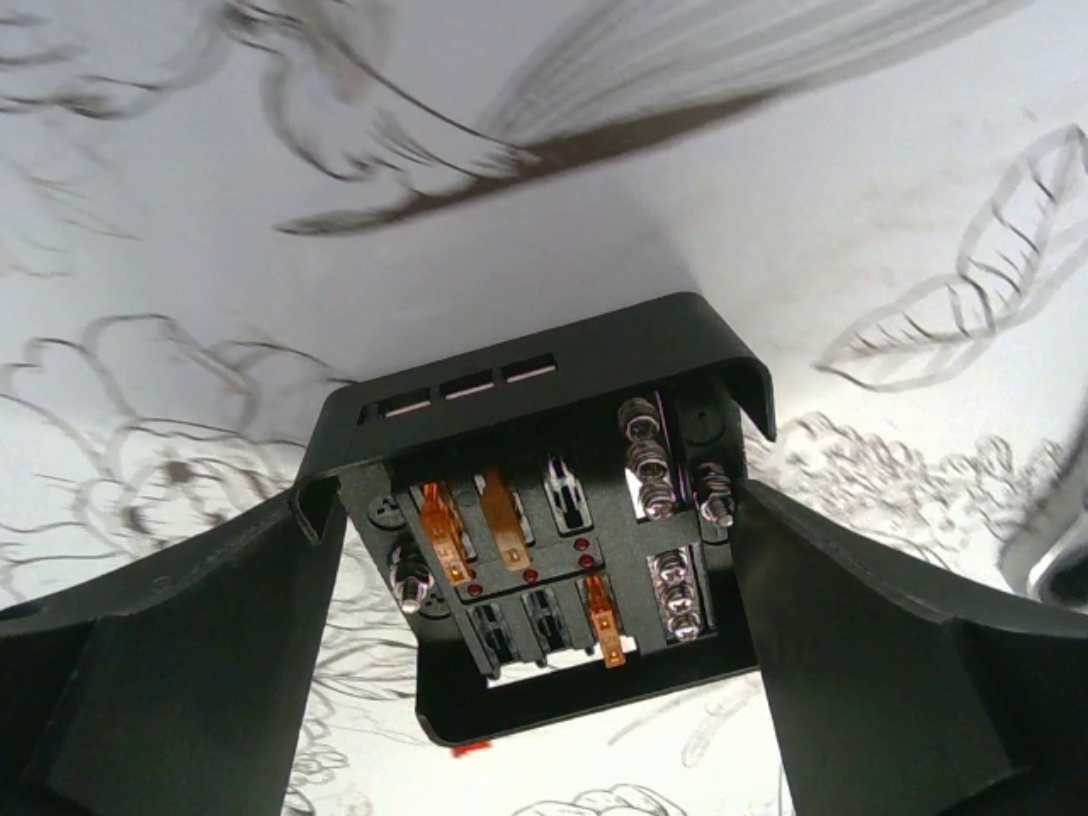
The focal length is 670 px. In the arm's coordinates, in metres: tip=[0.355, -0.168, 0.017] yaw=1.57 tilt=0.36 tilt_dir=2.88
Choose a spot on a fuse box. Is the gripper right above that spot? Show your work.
Fuse box: pixel (561, 561)
Where the gripper would land: (516, 490)
Gap right in the image: about 0.009 m
Gap up in the image: about -0.006 m
Image right, in the arm's axes = (cos(yaw), sin(yaw)) = (cos(1.57), sin(1.57)) = (0.001, 1.000)
Image up, in the arm's axes = (-sin(yaw), cos(yaw)) = (-1.000, 0.001)
Move = gap right * image right + gap up * image up = 0.009 * (0.001, 1.000) + (-0.006) * (-1.000, 0.001) = (0.006, 0.009) m
Target = tip + move = (0.355, -0.168) + (0.006, 0.009) = (0.361, -0.159) m
Distance to move = sqrt(0.006^2 + 0.009^2) = 0.011 m
Lined up (within 0.02 m)? 0.011 < 0.02, so yes
